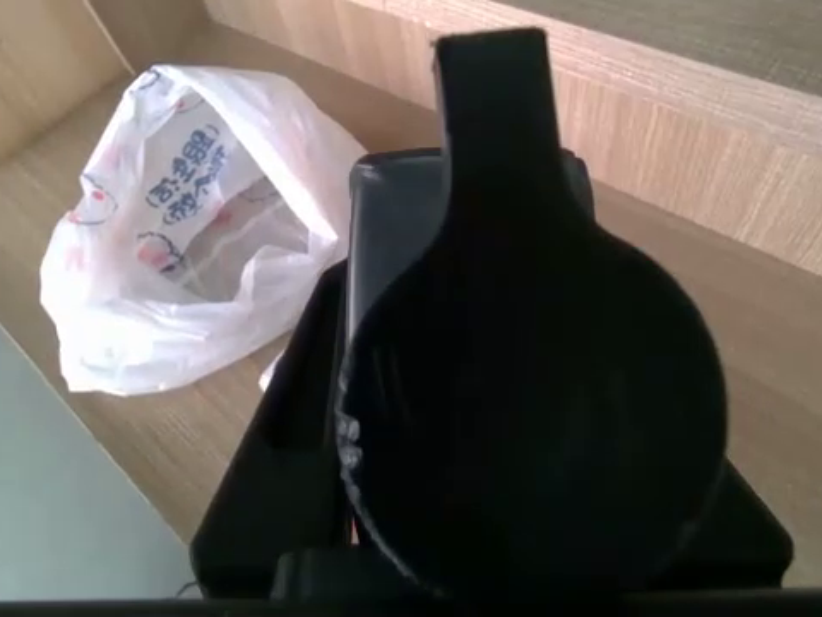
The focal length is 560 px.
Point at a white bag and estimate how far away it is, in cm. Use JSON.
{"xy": [199, 239], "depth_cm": 57.0}
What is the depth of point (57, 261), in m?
0.47
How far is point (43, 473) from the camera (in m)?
1.31
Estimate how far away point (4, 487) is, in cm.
129.9
